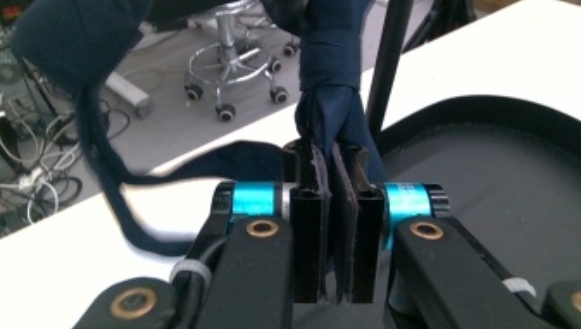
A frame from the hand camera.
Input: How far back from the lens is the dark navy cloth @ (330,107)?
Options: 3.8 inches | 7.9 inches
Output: 3.8 inches
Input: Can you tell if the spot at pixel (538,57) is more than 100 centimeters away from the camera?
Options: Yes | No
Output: No
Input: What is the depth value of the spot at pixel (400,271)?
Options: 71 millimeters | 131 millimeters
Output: 71 millimeters
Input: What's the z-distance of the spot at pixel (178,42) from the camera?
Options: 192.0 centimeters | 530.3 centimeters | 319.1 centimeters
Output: 192.0 centimeters
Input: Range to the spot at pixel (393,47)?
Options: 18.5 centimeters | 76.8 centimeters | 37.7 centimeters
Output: 18.5 centimeters
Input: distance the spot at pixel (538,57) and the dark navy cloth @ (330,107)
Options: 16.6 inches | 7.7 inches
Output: 16.6 inches
